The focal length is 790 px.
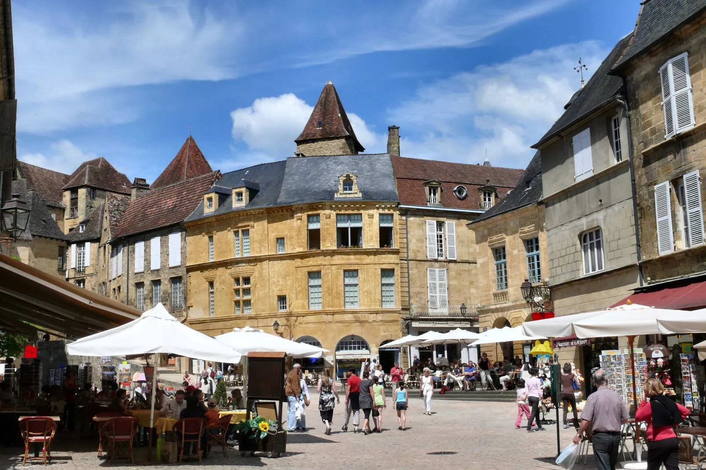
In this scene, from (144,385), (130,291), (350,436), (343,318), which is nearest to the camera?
(350,436)

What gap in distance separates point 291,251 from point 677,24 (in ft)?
82.7

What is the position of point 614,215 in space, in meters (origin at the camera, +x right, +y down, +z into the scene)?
(6.41, -0.48, 19.36)

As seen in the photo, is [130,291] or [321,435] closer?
[321,435]

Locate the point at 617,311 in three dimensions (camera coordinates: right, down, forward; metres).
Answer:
(3.63, 1.05, 10.84)

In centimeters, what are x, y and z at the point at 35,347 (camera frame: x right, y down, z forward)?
(-1103, 390, 2744)

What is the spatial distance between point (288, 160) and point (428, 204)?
26.3 feet

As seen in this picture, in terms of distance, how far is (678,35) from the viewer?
16.9 meters

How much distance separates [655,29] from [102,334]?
45.0 feet

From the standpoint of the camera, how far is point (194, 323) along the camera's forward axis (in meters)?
42.2

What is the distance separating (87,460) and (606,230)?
13260 millimetres

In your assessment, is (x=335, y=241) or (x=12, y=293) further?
(x=335, y=241)

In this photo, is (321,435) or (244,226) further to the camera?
(244,226)

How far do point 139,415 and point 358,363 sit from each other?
25.2 m

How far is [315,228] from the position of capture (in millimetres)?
39375

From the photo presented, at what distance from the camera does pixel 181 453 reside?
12.1m

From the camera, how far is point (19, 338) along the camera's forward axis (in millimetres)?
27625

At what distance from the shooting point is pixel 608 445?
8.69m

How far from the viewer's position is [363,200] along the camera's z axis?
128 feet

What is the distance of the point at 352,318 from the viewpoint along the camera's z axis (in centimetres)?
3812

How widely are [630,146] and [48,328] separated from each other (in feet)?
50.1

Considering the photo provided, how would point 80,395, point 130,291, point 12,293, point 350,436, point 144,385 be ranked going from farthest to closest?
point 130,291 > point 144,385 > point 80,395 > point 350,436 > point 12,293

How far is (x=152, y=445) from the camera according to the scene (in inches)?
504
